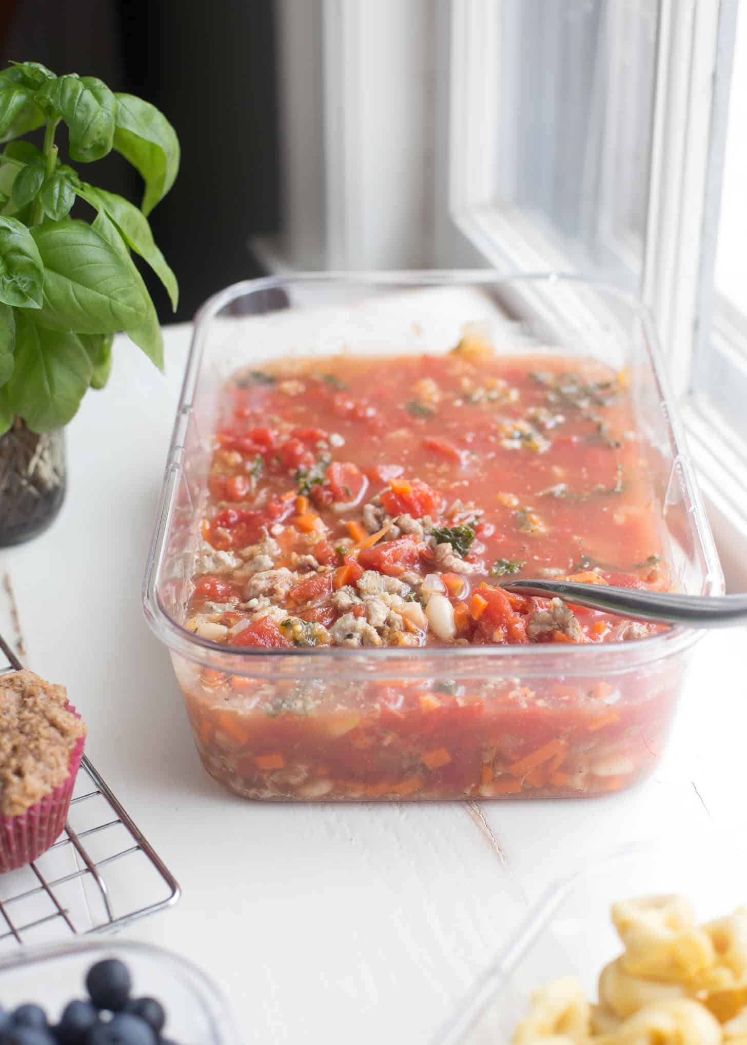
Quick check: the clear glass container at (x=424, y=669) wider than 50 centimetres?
No.
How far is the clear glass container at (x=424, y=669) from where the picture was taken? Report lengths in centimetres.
About 65.0 centimetres from the camera.
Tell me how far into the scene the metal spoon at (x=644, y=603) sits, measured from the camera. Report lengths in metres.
Depth: 0.657 metres.
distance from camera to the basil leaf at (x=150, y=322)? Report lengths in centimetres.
I'd estimate 73.8 centimetres.
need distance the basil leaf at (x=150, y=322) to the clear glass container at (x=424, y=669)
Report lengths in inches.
Just about 7.6 inches.
